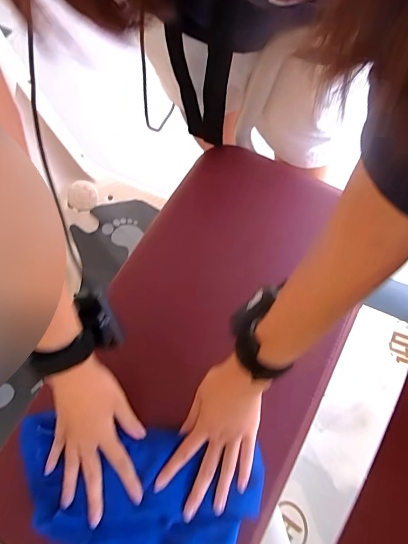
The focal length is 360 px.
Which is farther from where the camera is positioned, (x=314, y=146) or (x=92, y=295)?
(x=314, y=146)

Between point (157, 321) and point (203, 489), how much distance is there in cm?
20.4

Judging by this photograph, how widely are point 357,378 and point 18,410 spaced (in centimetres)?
80.6

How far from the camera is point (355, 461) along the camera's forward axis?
759mm

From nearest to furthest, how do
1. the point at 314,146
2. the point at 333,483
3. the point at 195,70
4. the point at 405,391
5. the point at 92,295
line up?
the point at 405,391, the point at 92,295, the point at 195,70, the point at 314,146, the point at 333,483

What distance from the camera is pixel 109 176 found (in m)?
0.999

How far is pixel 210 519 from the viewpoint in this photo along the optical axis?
398 millimetres

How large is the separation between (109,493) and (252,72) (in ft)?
1.856

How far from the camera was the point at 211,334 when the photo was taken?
47.3 centimetres

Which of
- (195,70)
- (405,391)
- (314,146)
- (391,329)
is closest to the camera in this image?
(405,391)

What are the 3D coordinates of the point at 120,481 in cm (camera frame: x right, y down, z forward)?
(-9.4, 23.8, 41.1)

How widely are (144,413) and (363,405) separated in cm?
57.8

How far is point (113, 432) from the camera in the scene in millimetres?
406

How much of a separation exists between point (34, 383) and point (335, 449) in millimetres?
704

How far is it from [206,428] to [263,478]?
0.291 feet

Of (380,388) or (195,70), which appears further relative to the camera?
(380,388)

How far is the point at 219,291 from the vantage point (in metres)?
0.485

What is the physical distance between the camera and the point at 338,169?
62.4cm

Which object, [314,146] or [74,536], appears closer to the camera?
[74,536]

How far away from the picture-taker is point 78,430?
404mm

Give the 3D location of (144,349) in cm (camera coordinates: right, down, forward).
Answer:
(-7.7, 10.1, 47.5)

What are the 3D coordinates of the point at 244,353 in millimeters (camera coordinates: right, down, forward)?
(39, 79, 346)

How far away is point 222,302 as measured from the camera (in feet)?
1.572
